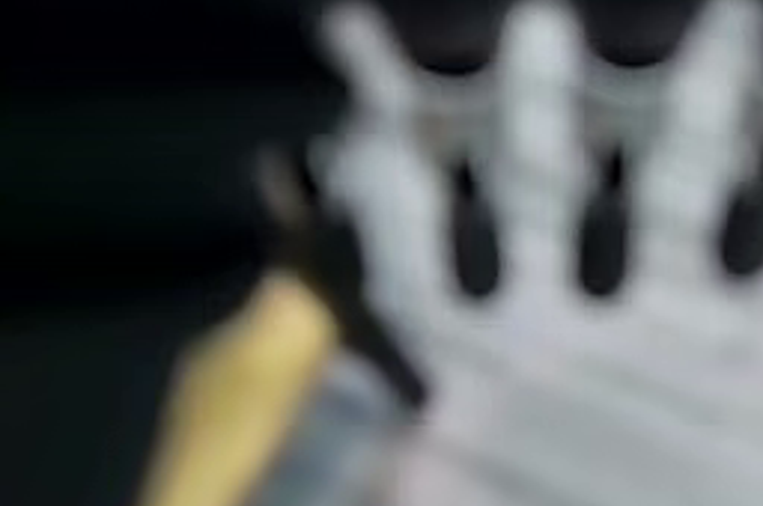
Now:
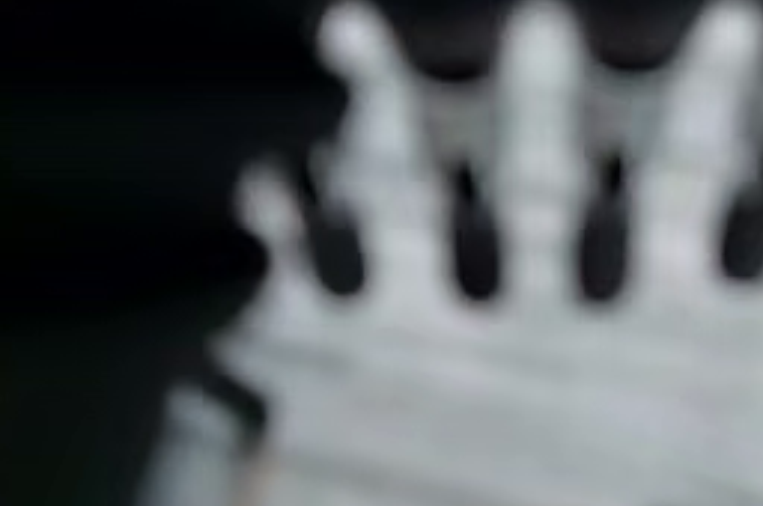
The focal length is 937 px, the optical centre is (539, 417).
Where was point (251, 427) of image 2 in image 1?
[408, 406]
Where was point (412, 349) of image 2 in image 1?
[572, 369]
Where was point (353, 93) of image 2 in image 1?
on the gripper
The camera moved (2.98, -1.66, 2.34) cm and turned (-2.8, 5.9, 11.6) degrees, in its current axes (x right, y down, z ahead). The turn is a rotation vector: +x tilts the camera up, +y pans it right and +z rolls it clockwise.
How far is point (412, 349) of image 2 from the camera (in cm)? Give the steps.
In image 1: (572, 369)
Lens distortion: small
Corrected for the turn = (572, 369) rotated by (2.8, -5.9, -11.6) degrees = (461, 327)
Parallax in x = 461 − 412 = 49 px
Pixels from centre = 461 − 539 = -78 px
Depth = (focal length × move right − pixels from centre × move ahead) ÷ parallax = (937 × 2.98 − (-78) × 2.34) ÷ 49 = (2792.26 − (-182.52)) ÷ 49 = 2974.78 ÷ 49 = 60.7 cm
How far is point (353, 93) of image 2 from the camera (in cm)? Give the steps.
In image 1: it moves with the camera, so can't triangulate
Estimated depth ≈ 7.2 cm
